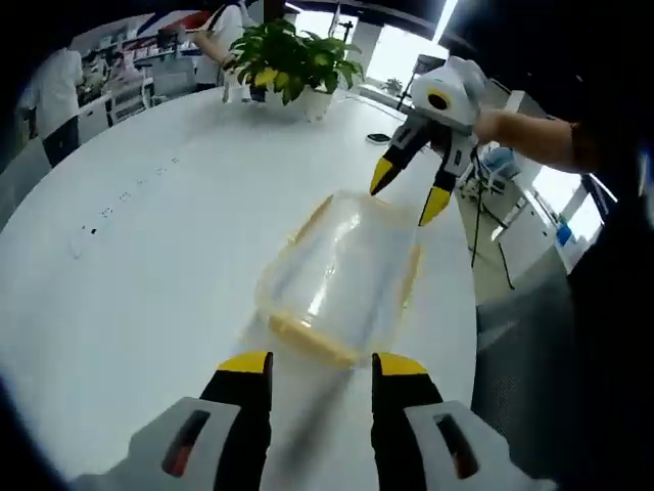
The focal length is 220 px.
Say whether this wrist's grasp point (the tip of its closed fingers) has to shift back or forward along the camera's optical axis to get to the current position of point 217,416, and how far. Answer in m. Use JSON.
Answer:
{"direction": "back", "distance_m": 0.079}

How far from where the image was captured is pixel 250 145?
40.4 centimetres

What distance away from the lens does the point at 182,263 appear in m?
0.209

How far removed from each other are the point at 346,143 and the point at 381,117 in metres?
0.646

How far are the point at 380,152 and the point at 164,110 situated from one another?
0.788 metres

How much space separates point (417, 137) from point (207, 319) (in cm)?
31.0

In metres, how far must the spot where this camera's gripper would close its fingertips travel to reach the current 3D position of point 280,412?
0.098

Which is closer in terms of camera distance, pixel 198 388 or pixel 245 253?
pixel 198 388

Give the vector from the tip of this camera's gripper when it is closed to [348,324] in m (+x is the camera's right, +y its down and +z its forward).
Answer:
(0.028, 0.026, 0.096)

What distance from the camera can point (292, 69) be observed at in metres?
0.388

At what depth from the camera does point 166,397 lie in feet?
0.395

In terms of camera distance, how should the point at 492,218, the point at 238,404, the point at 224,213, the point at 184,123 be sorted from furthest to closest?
the point at 492,218 → the point at 184,123 → the point at 224,213 → the point at 238,404

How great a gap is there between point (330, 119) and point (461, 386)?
0.805m

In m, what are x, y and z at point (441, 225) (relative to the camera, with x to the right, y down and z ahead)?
(0.247, -0.057, 0.407)

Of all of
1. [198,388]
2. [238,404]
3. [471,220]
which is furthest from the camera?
[471,220]

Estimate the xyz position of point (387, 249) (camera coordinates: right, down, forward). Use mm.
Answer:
(93, -6, 311)

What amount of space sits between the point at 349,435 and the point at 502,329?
11.35 inches

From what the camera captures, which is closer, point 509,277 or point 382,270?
point 382,270

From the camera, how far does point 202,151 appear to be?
35.6 centimetres

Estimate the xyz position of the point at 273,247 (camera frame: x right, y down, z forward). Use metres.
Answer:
(-0.062, -0.007, 0.258)

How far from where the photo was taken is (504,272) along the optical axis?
6.358ft

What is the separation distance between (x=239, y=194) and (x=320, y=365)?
0.258m

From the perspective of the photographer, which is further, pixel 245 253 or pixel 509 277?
pixel 509 277

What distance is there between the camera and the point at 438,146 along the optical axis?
0.786ft

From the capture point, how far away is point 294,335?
7.66 inches

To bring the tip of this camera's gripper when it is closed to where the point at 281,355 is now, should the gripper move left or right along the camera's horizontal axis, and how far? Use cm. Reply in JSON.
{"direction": "left", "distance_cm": 3.7}

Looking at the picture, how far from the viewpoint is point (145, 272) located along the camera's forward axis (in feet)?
0.608
